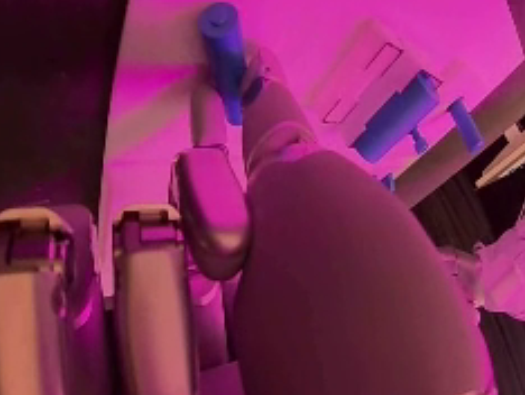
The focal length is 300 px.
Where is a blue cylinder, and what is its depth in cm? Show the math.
Location: (400, 115)
Opposite edges: (361, 154), (432, 83)
Span in the image = √((432 - 361)² + (154 - 83)²) = 100 px
Actual span ≈ 6.1 cm
Depth = focal length · actual span / span in the image = 300 · 6.1 / 100 = 18.3 cm
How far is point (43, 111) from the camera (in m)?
0.105
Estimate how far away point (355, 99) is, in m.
0.170
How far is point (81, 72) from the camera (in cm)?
10.2
